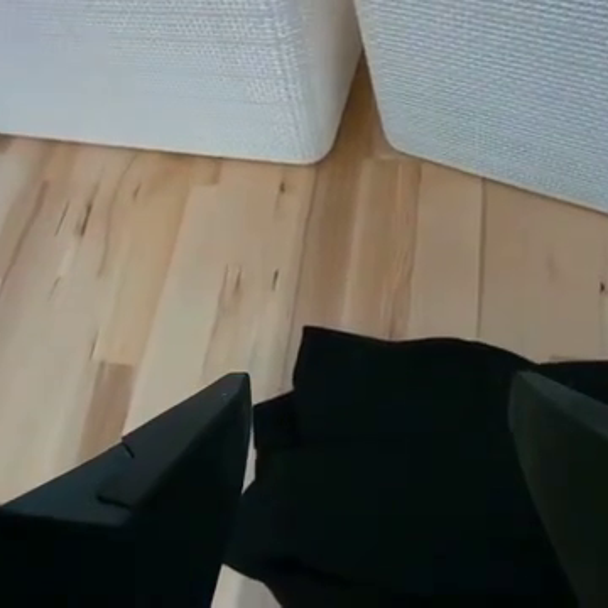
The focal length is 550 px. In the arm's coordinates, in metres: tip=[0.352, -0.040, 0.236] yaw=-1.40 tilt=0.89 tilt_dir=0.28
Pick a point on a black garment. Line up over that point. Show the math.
Black garment: pixel (389, 517)
Where the gripper would land: (399, 530)
Gap right in the picture ≈ -0.004 m
Gap up in the picture ≈ 0.006 m
Picture right, in the arm's axes = (cos(yaw), sin(yaw)) = (cos(-1.40), sin(-1.40)) = (0.170, -0.985)
Picture up, in the arm's axes = (-sin(yaw), cos(yaw)) = (0.985, 0.170)
Move = gap right × picture right + gap up × picture up = -0.004 × (0.170, -0.985) + 0.006 × (0.985, 0.170) = (0.005, 0.005) m
Goal = tip + move = (0.352, -0.040) + (0.005, 0.005) = (0.357, -0.035) m
Distance to move = √(0.005² + 0.005²) = 0.007 m
Lined up to begin with (within 0.02 m)? 0.007 < 0.02, so yes
